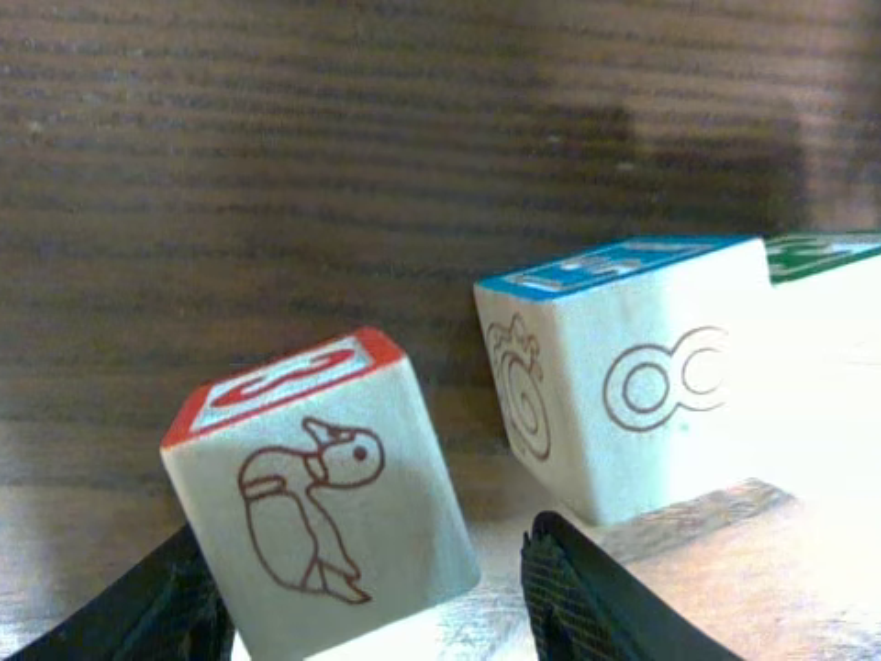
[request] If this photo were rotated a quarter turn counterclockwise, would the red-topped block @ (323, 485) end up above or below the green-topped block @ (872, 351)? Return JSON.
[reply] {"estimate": "below"}
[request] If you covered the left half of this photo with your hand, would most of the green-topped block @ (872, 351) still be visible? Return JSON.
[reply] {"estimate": "yes"}
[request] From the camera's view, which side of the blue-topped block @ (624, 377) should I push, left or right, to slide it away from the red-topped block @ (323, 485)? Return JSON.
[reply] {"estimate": "left"}
